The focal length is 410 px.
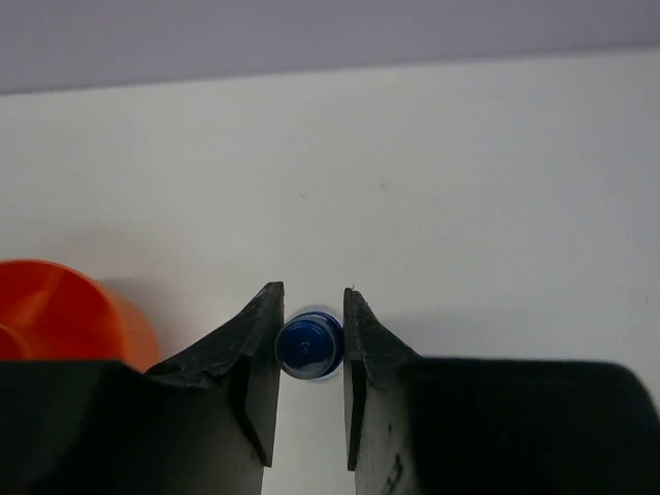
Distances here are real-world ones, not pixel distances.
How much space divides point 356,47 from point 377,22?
0.119 ft

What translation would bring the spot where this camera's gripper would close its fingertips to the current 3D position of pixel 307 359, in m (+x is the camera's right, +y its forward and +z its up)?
(0.000, -0.034, -0.014)

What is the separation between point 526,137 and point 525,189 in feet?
0.202

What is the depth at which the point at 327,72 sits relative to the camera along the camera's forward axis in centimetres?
42.9

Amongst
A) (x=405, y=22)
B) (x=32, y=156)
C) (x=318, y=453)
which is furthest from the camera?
(x=405, y=22)

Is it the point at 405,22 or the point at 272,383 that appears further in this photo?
the point at 405,22

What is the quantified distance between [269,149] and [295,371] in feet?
1.032

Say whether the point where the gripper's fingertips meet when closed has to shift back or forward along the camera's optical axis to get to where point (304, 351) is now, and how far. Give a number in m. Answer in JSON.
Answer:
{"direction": "back", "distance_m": 0.034}

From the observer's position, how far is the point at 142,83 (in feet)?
1.337

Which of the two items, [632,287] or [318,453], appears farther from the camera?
[632,287]

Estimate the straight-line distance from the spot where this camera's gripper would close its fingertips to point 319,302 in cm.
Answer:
20.7

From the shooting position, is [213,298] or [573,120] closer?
[213,298]

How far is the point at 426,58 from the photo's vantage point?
447 mm

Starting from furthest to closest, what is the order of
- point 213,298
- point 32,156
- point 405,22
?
point 405,22 → point 32,156 → point 213,298

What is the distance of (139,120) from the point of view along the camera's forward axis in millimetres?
394

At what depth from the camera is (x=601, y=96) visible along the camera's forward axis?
45.0 centimetres

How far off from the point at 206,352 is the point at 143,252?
0.305 metres

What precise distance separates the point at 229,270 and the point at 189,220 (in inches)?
2.41

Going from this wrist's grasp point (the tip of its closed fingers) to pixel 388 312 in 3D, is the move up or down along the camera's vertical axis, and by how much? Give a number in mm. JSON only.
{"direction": "down", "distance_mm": 38}

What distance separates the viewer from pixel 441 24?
1.380 ft

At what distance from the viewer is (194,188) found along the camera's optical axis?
0.378 meters

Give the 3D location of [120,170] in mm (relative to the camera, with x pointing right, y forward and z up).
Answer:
(-197, 377, 76)

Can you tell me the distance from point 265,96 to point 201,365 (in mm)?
385

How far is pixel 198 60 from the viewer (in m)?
0.406

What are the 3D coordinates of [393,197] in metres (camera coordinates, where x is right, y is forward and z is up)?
(0.061, 0.392, 0.052)

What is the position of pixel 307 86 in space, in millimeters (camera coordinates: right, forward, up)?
(-23, 422, 173)

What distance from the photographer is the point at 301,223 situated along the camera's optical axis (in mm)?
376
